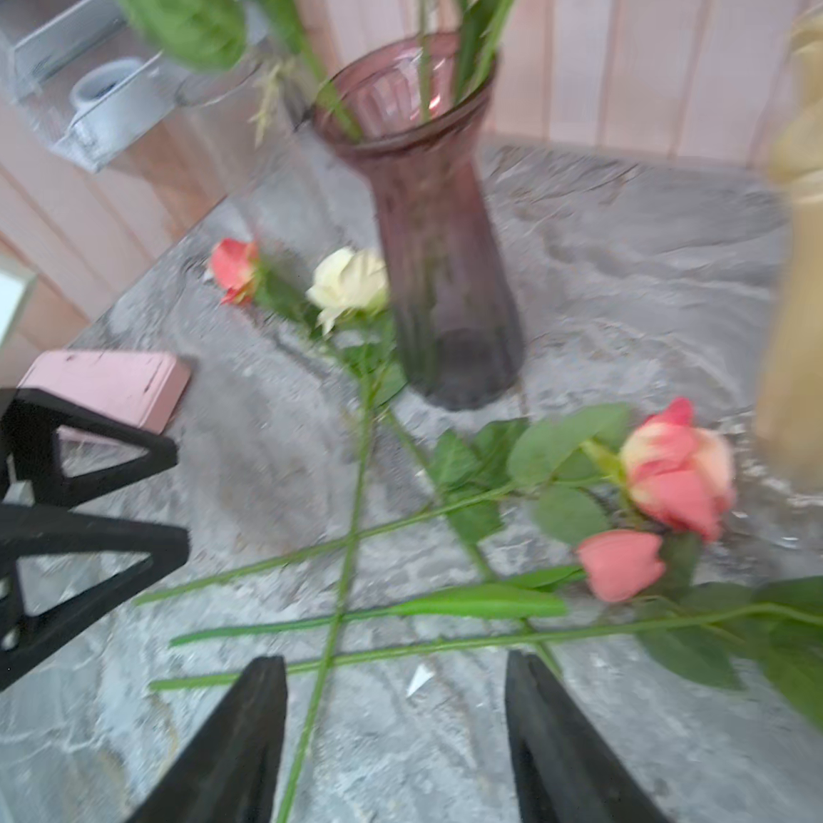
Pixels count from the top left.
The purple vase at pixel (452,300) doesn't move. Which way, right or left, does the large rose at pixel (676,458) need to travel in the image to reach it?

Left

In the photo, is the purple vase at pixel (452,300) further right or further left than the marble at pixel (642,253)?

Left

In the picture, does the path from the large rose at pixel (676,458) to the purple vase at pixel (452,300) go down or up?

Up

